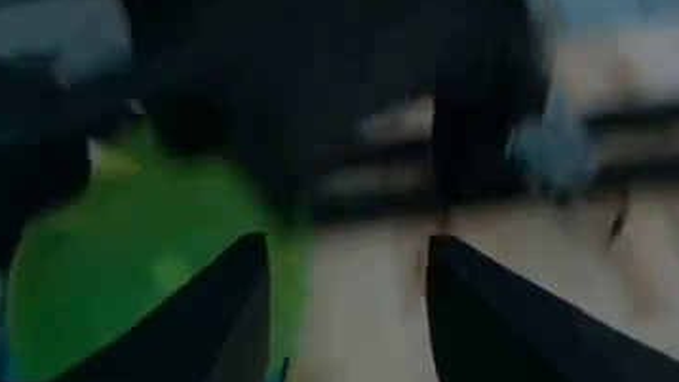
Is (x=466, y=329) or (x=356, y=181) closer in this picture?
(x=466, y=329)

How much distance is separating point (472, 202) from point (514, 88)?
11.6 centimetres

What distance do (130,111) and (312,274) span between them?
29.9cm

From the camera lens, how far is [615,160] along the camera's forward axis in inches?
18.78

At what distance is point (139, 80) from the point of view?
0.170 m

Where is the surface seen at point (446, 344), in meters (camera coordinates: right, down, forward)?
(0.016, 0.023, 0.096)

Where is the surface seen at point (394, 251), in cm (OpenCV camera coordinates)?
(3.9, 4.4, 46.4)

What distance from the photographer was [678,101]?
505mm

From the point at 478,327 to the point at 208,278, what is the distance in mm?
37

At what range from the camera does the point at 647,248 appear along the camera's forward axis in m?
0.442

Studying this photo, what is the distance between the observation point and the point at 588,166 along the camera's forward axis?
471mm

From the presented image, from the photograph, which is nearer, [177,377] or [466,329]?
[177,377]

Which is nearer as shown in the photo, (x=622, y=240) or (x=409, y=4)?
(x=409, y=4)

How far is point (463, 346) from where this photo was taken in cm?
9.0

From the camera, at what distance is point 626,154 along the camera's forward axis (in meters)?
0.480

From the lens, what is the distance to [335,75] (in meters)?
0.141

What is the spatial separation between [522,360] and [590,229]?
414 millimetres

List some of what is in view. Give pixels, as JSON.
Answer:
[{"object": "green bowl", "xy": [141, 276]}]
